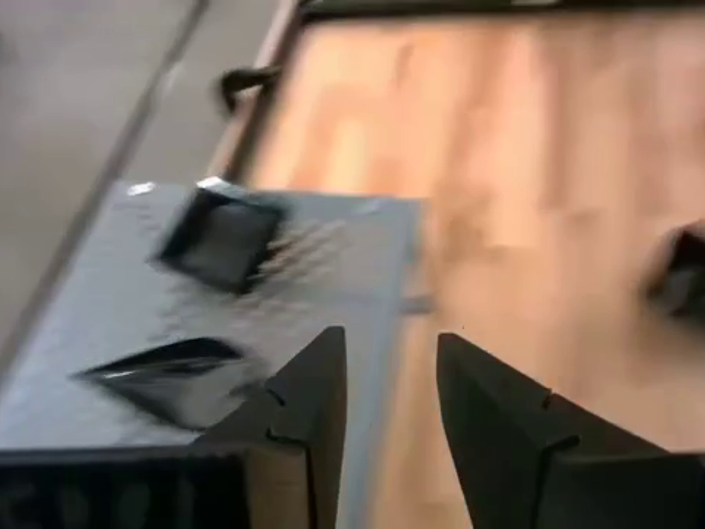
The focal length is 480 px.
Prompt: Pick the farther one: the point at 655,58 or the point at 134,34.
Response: the point at 134,34

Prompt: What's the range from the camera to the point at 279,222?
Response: ~289 millimeters

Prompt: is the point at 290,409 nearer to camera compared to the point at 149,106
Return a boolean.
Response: true

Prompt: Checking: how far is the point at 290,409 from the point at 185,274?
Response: ~234 millimeters

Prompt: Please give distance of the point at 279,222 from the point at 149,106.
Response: ~1984 millimeters

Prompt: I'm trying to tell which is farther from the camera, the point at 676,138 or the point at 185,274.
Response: the point at 676,138

